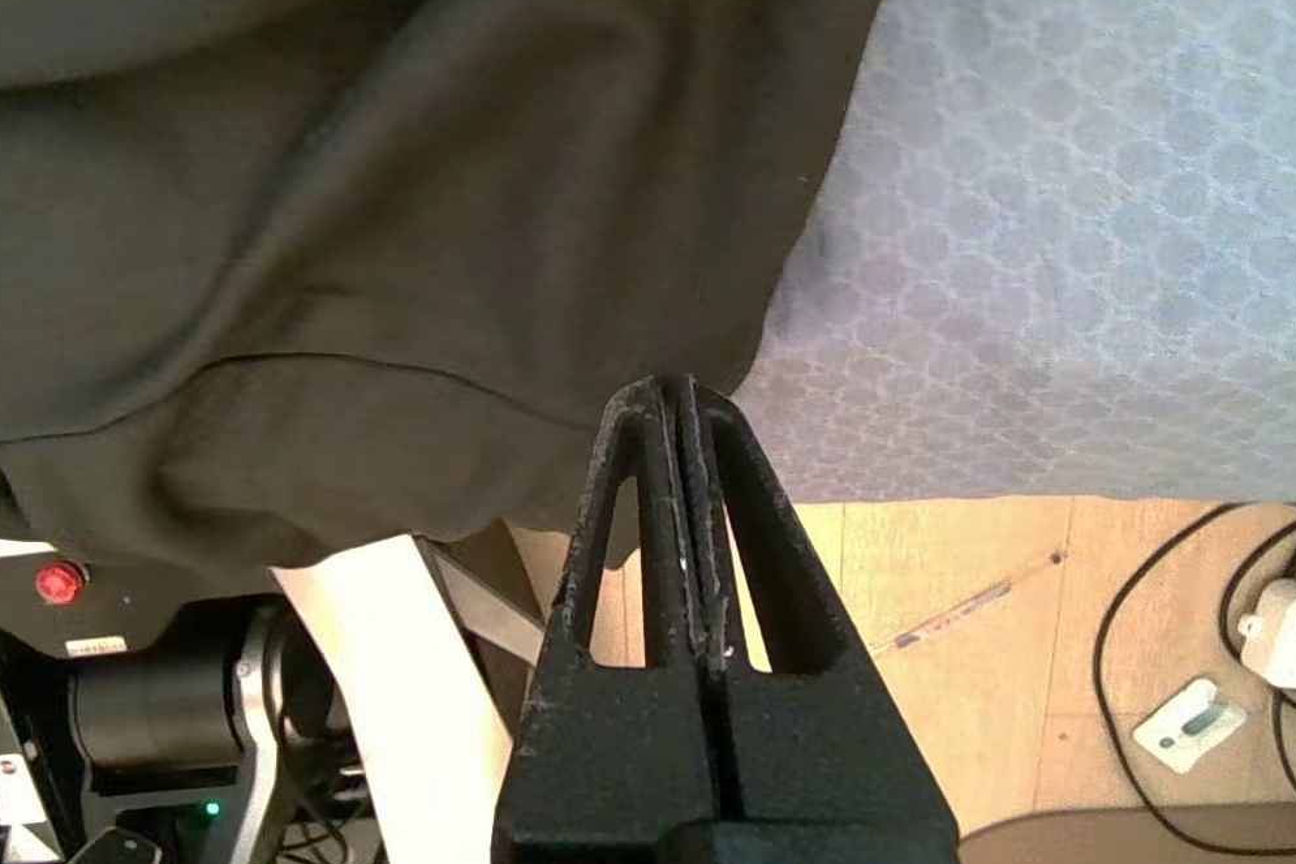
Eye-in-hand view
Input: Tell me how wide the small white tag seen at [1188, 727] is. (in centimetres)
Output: about 7.9 centimetres
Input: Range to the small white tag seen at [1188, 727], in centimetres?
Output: about 76.7 centimetres
